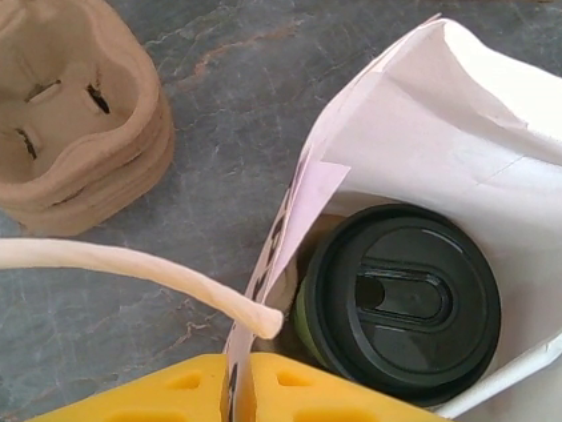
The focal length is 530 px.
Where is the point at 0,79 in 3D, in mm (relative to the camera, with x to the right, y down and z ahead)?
(-149, -70, 261)

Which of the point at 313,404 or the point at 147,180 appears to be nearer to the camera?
the point at 313,404

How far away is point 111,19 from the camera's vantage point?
0.819 feet

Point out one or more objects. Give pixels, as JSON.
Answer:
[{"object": "bag", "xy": [505, 145]}]

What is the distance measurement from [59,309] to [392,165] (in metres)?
0.235

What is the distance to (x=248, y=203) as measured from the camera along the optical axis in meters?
0.359

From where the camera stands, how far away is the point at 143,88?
0.797 ft

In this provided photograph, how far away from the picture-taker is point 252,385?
0.272ft

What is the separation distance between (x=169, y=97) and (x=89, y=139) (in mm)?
137

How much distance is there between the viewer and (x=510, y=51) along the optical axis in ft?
1.348

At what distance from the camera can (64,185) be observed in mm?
229

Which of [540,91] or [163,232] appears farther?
[163,232]

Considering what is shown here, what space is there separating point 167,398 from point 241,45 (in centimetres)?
33.8

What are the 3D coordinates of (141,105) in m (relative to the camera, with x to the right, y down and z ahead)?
(-0.066, -0.050, 0.240)

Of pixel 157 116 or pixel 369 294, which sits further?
pixel 157 116

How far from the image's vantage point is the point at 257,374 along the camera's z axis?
82 mm

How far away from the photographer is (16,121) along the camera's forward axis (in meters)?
0.273

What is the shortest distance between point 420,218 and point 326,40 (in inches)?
8.29
